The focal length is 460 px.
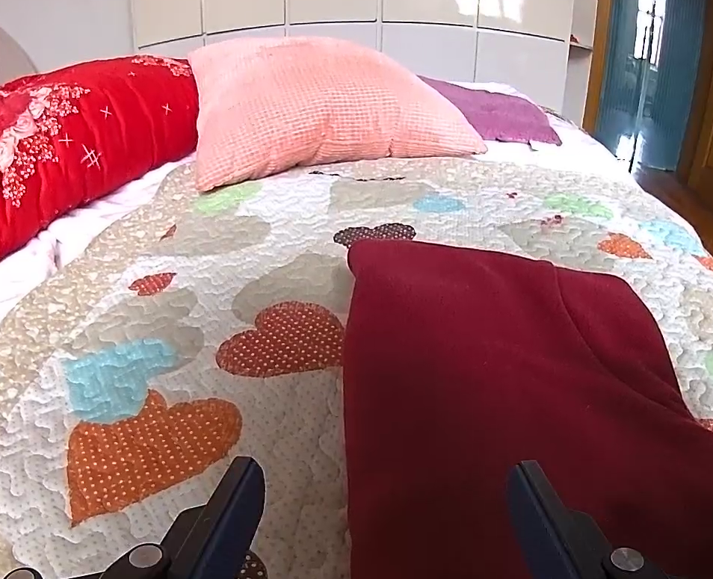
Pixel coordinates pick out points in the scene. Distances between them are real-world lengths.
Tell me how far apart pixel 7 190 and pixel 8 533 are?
0.43 m

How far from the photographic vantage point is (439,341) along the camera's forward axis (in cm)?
27.7

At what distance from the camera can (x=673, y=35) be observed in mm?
2125

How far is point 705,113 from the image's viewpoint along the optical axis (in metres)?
2.11

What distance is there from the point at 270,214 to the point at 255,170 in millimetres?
108

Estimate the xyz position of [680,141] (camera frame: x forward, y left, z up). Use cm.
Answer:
(246.1, -213.8, 110.1)

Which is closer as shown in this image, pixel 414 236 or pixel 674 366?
pixel 674 366

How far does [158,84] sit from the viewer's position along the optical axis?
0.67 m

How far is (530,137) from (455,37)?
4.391 ft

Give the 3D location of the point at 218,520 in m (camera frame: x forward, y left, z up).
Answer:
(0.083, 0.029, -0.046)

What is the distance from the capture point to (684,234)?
475mm

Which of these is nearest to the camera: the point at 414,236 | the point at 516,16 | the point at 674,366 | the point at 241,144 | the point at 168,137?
the point at 674,366

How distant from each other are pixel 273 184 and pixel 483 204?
0.828 ft

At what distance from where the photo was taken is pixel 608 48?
88.11 inches

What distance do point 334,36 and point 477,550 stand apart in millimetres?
2048

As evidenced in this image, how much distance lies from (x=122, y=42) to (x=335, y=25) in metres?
0.93

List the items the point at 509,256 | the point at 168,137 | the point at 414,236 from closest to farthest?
the point at 509,256
the point at 414,236
the point at 168,137

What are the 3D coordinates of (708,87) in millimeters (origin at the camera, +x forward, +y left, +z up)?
(2045, -2102, 1368)

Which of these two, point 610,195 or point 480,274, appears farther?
point 610,195

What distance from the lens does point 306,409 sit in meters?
0.25

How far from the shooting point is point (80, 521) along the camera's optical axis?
0.610ft

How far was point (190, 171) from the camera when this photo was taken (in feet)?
2.06

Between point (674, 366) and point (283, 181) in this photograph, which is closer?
point (674, 366)
